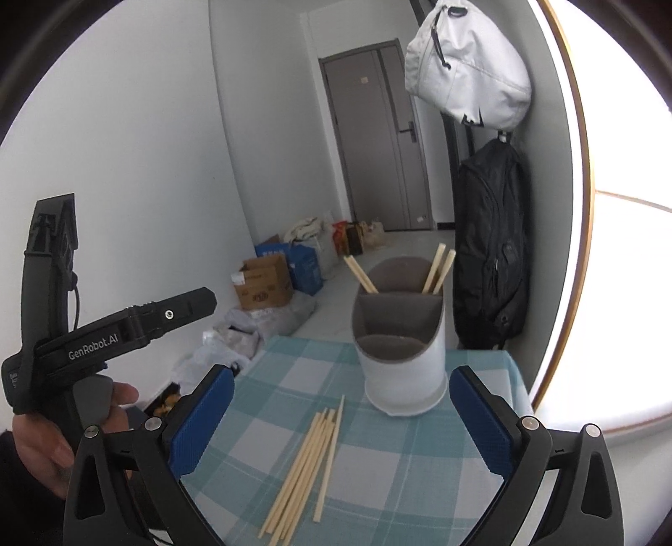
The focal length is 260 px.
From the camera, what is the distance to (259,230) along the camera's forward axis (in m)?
1.55

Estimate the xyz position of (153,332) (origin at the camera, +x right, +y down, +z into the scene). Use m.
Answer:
(-0.099, 0.022, 0.108)

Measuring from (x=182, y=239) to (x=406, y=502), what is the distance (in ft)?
4.08

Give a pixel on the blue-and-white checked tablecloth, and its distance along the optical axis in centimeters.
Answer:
[378,474], 23.0 centimeters

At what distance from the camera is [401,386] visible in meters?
0.27

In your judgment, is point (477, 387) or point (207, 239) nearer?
point (477, 387)

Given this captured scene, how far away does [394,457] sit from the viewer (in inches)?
9.69

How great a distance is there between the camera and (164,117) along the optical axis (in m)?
0.79

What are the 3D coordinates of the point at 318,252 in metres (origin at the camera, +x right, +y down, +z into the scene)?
(-0.159, -0.240, 1.640)

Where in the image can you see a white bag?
(466, 63)

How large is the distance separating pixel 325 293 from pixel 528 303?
124.9 centimetres

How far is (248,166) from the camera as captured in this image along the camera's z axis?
4.590 feet

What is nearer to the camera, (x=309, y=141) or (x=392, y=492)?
(x=392, y=492)

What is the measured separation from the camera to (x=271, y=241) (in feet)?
5.30

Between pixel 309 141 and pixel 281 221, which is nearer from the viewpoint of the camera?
pixel 281 221

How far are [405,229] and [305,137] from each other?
1.34 metres

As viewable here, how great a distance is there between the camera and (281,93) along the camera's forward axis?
5.183ft

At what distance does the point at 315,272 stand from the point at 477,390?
60.44 inches

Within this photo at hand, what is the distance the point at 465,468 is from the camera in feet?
0.68

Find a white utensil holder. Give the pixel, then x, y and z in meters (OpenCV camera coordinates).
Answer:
[400, 340], at (0.062, 0.055, 0.276)

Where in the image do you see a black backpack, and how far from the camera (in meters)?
[491, 251], 0.410 meters
